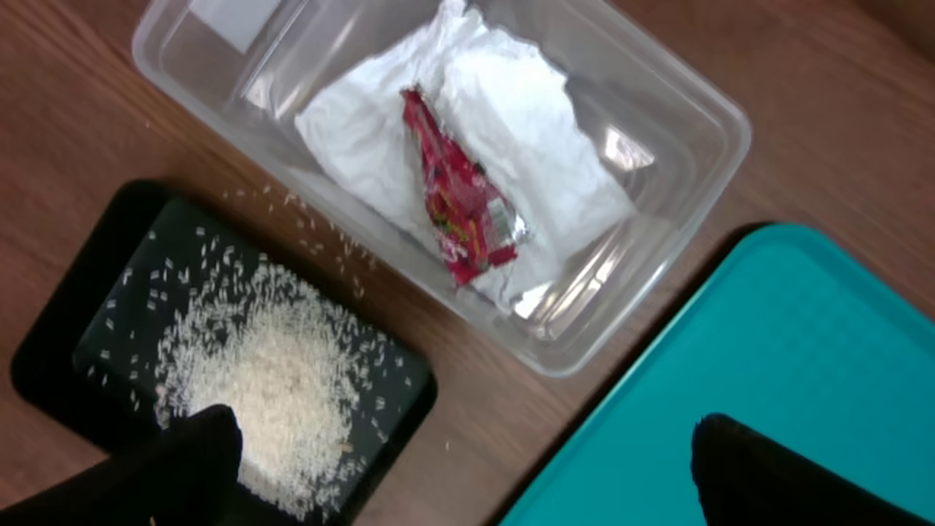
Are the gripper fingertips closer than 8 inches to the teal tray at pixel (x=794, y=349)?
A: Yes
B: No
Answer: B: No
Are the gripper fingertips closer than 5 inches to the red wrapper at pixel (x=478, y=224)?
A: Yes
B: No
Answer: B: No
